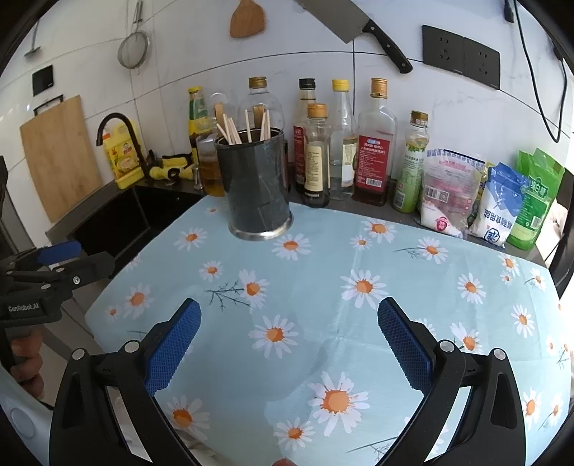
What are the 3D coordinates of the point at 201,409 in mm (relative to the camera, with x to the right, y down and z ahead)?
(-88, 177, 164)

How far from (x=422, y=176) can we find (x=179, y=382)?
495mm

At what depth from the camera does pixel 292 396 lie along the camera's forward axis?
178 mm

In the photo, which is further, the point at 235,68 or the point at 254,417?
the point at 235,68

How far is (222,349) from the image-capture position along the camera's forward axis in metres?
0.223

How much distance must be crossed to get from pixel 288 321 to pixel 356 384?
4.29 inches

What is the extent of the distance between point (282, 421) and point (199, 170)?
540 millimetres

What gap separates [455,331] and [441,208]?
224 millimetres

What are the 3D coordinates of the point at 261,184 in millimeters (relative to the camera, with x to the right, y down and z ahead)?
(-36, -78, 310)

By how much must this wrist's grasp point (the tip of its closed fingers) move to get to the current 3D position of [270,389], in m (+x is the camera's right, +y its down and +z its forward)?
(-0.017, 0.117, 0.056)

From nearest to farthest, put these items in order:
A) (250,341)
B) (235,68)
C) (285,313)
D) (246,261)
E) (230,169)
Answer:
(250,341) < (285,313) < (230,169) < (246,261) < (235,68)

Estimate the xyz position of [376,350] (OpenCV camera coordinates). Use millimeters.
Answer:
(100, 125, 209)

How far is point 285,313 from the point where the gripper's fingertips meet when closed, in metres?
0.140

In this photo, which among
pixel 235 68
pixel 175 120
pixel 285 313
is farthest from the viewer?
pixel 175 120

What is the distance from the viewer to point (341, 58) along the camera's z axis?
1.045 feet

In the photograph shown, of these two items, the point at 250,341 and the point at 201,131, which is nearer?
the point at 250,341

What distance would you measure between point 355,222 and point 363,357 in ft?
0.806

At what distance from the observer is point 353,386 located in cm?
18.0

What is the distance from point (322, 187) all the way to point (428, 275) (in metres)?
0.245

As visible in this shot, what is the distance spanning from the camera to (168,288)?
11.53 inches

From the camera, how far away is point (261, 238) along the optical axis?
366 millimetres

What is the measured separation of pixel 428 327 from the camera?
0.715 ft

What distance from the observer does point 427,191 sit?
340mm

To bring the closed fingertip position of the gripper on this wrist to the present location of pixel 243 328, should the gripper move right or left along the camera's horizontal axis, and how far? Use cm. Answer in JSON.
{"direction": "left", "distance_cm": 5.2}

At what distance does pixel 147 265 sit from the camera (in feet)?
1.083

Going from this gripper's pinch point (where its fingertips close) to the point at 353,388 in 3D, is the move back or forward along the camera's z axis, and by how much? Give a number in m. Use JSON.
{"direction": "forward", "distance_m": 0.050}

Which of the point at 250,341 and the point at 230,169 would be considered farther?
the point at 230,169
